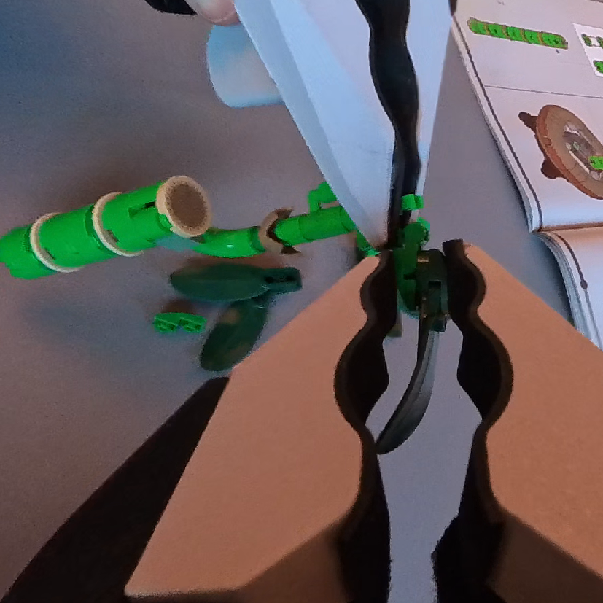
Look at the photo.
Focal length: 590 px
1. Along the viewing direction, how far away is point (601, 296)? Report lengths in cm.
Roughly 27.6 cm.
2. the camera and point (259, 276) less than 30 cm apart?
Yes.
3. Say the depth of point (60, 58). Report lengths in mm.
Roughly 266 mm.
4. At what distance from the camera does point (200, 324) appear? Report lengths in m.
Roughly 0.225 m.
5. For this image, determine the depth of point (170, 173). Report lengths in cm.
Roughly 25.7 cm.
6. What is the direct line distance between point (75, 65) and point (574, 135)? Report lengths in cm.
Roughly 26.8 cm.
